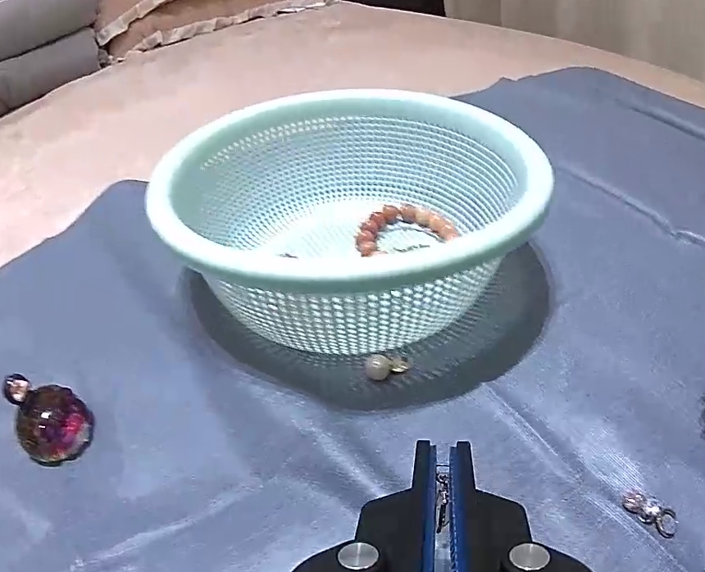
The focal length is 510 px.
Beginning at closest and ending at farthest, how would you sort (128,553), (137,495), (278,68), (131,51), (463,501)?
(463,501)
(128,553)
(137,495)
(278,68)
(131,51)

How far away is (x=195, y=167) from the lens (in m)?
0.28

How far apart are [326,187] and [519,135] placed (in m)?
0.14

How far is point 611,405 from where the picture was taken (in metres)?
0.20

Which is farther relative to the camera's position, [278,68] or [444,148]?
[278,68]

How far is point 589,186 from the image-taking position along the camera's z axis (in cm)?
35.9

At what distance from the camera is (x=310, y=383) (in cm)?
23.0

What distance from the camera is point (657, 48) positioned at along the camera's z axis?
105.7cm

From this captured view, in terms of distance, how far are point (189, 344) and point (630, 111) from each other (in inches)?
19.40

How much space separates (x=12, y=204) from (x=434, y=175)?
0.47m

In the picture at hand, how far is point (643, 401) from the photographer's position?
0.667 ft

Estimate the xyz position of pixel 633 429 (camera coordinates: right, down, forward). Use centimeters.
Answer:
(12.4, 6.3, 19.3)

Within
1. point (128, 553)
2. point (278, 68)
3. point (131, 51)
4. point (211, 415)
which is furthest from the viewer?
point (131, 51)

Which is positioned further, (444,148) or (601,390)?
(444,148)

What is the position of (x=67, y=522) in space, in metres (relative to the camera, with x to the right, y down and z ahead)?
(-0.137, 0.103, 0.188)

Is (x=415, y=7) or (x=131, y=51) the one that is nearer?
(x=131, y=51)

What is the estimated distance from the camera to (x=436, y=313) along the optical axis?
0.734ft

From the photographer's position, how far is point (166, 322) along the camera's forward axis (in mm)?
276

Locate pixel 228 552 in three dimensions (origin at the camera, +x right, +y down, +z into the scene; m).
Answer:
(-0.052, 0.100, 0.172)

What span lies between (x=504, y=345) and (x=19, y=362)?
11.69 inches

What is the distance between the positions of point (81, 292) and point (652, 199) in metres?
0.42

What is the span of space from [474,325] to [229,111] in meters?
0.44

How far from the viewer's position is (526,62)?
2.193 ft
